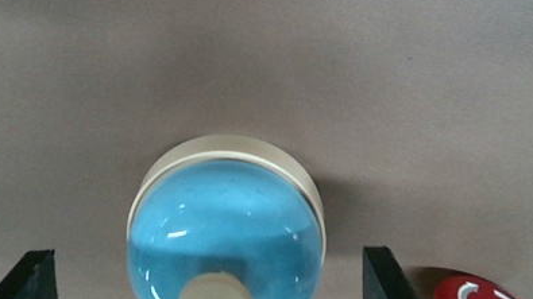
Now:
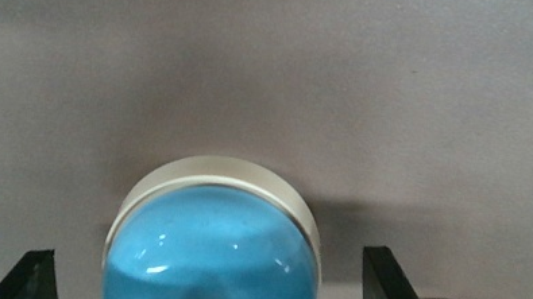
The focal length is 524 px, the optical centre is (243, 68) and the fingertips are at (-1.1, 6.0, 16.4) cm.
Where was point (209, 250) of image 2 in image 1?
[225, 216]
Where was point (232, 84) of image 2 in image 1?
[246, 68]
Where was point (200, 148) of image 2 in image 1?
[216, 127]
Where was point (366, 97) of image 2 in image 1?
[367, 81]
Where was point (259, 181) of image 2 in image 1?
[270, 156]
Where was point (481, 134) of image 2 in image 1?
[470, 115]
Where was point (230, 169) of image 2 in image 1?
[243, 145]
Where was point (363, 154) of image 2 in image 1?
[364, 133]
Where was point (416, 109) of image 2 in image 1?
[412, 93]
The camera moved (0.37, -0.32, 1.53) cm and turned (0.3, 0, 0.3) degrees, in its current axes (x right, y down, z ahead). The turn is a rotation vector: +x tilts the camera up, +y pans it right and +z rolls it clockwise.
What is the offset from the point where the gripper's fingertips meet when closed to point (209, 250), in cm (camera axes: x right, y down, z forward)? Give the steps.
Match in image 1: (225, 216)
Lens distortion: small
With the camera's turn undone = (225, 216) rotated by (-0.3, 0, -0.3) degrees = (226, 219)
Parallax in y = 219 − 250 = -31 px
Pixels from centre = 219 − 68 = 151 px
Depth = (focal length × move down − pixels from centre × move ahead) ÷ parallax = (524 × (-0.32) − 151 × 1.53) ÷ (-31) = (-167.68 − 231.03) ÷ (-31) = -398.71 ÷ (-31) = 12.9 cm
Right of the camera = (x − centre x) × depth ÷ focal length = (209 − 243) × 12.9 ÷ 524 = -0.8 cm
Down from the camera = (y − centre y) × depth ÷ focal length = (250 − 68) × 12.9 ÷ 524 = 4.5 cm
Offset = (right, down, depth) − fingertips = (-0.8, 4.5, 12.9) − (-1.1, 6.0, 16.4) = (0.3, -1.5, -3.5) cm
Between the fingers? no
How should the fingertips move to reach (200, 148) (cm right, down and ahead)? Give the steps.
Match in image 1: (216, 127)
Lens distortion: small
With the camera's turn undone = (216, 127) rotated by (-0.3, 0, -0.3) degrees = (216, 130)
Parallax in y = 130 − 148 = -18 px
Pixels from centre = 130 − 68 = 62 px
Depth = (focal length × move down − pixels from centre × move ahead) ÷ parallax = (524 × (-0.32) − 62 × 1.53) ÷ (-18) = (-167.68 − 94.86) ÷ (-18) = -262.54 ÷ (-18) = 14.6 cm
Right of the camera = (x − centre x) × depth ÷ focal length = (200 − 243) × 14.6 ÷ 524 = -1.2 cm
Down from the camera = (y − centre y) × depth ÷ focal length = (148 − 68) × 14.6 ÷ 524 = 2.2 cm
Offset = (right, down, depth) − fingertips = (-1.2, 2.2, 14.6) − (-1.1, 6.0, 16.4) = (-0.1, -3.8, -1.8) cm
Between the fingers? no
